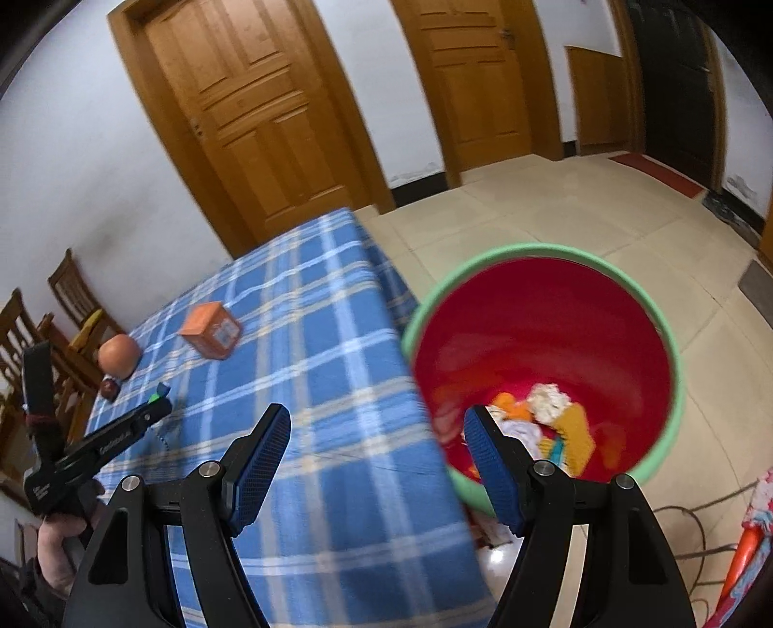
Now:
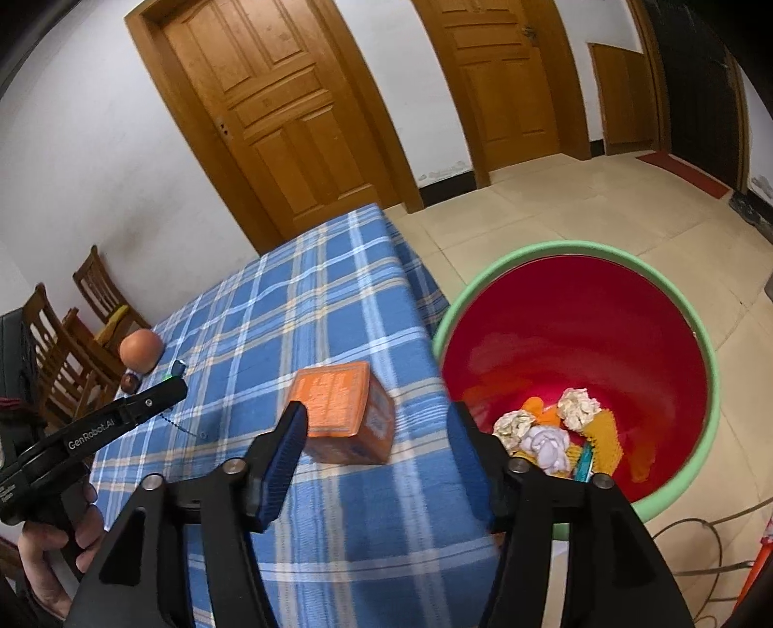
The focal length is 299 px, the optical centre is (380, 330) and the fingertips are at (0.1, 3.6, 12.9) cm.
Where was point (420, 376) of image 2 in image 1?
[392, 375]
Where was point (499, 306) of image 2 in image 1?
[467, 306]
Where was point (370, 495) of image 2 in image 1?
[350, 488]
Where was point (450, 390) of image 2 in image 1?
[421, 388]
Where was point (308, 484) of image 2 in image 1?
[291, 480]
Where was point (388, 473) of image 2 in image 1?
[366, 467]
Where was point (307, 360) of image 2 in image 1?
[283, 361]
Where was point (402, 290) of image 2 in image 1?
[374, 293]
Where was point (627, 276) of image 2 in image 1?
[594, 277]
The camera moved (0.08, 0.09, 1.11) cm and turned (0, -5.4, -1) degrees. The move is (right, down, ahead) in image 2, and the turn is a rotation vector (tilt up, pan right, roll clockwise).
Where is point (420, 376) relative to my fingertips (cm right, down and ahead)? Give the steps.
In image 1: (392, 375)
Lens distortion: small
Corrected for the turn = (392, 375) rotated by (0, 5.4, 1) degrees = (420, 376)
Disparity in x = 420 - 420 = 0 px, too small to triangulate
Depth by eye ≈ 19.1 cm
Right of the camera = (x - centre x) * depth / focal length = (420 - 380) * 19.1 / 299 = 2.6 cm
Down from the camera = (y - centre y) * depth / focal length = (376 - 330) * 19.1 / 299 = 2.9 cm
Offset = (right, down, depth) - fingertips = (2.6, 2.9, 19.1) - (0.1, 3.6, 12.9) = (2.5, -0.7, 6.2) cm
Would the fingertips close on that exact spot? no
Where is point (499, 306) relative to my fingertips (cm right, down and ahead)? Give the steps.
In image 1: (467, 306)
Lens distortion: small
Corrected for the turn = (467, 306) rotated by (0, 5.4, 1) degrees = (499, 307)
Disparity in y = 307 - 306 = 1 px, too small to triangulate
Depth by eye ≈ 27.1 cm
Right of the camera ≈ 11.4 cm
Down from the camera ≈ -2.3 cm
Offset = (right, down, depth) - fingertips = (11.4, -2.3, 27.1) - (0.1, 3.6, 12.9) = (11.3, -5.9, 14.2) cm
Would the fingertips close on that exact spot? no
